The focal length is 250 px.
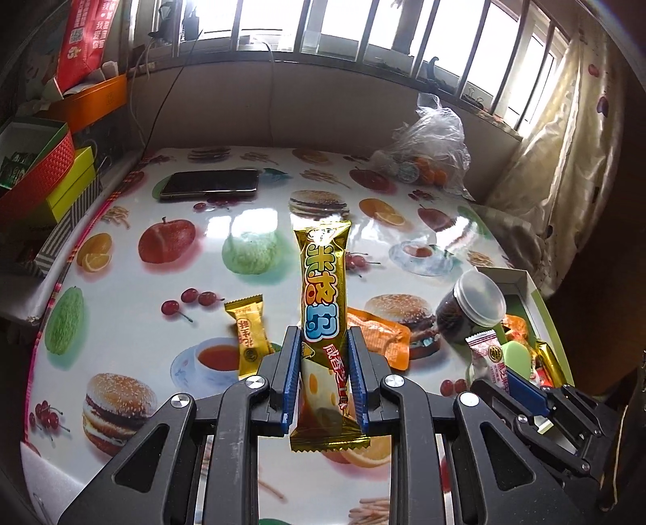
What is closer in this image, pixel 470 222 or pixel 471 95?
pixel 470 222

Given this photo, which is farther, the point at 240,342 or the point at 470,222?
the point at 470,222

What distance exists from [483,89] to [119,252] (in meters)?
0.906

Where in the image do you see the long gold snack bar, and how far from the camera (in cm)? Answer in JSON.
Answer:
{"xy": [325, 323], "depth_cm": 11.2}

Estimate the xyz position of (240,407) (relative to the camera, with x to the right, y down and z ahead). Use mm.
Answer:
(-25, 42, 65)

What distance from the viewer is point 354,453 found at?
0.166 meters

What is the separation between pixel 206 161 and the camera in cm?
41.3

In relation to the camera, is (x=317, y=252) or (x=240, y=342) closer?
(x=317, y=252)

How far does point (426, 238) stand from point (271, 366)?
347 millimetres

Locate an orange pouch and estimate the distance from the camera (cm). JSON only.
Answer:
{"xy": [380, 337], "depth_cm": 23.5}

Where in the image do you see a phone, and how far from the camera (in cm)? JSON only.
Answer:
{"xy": [210, 184], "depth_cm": 34.8}

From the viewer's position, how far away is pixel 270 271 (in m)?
0.272

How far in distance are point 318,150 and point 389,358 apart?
1.610ft

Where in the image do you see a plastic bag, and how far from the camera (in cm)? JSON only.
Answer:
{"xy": [428, 150], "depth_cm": 42.5}

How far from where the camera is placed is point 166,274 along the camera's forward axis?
242 mm

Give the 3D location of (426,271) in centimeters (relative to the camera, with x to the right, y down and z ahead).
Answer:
(14.4, 0.0, 31.8)

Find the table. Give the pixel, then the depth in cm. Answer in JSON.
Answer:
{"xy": [121, 291], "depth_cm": 21.3}

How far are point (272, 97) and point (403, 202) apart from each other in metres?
0.361

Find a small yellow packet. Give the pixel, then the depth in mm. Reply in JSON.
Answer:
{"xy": [247, 333], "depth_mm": 202}

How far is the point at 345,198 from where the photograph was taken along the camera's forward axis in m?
0.397

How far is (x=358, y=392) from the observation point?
7.9 centimetres

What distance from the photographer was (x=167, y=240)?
27.3 centimetres

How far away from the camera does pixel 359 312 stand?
0.254 metres
